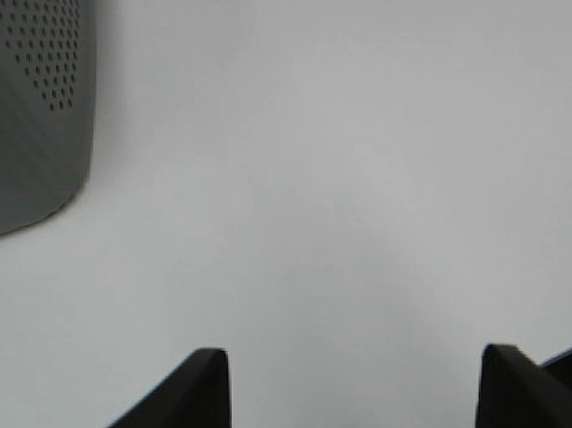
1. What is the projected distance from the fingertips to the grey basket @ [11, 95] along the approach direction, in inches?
9 inches
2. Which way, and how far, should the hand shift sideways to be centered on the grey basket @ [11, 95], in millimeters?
175 millimeters left
